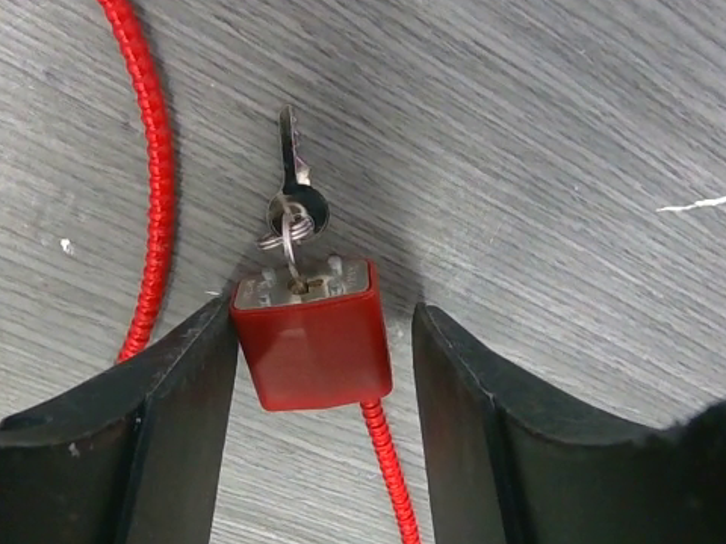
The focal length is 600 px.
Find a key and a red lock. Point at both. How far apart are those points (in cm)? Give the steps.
Key: pixel (298, 201), depth ~ 13.7 cm
Red lock: pixel (312, 327), depth ~ 13.0 cm
Difference across the image ~ 2.8 cm
Depth difference = 13.7 - 13.0 = 0.7 cm
Distance = sqrt(difference across the image**2 + depth difference**2) = sqrt(2.8**2 + 0.7**2) = 2.9 cm
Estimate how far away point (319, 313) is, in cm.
12.8
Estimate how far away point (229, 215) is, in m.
0.141
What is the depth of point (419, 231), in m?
0.146
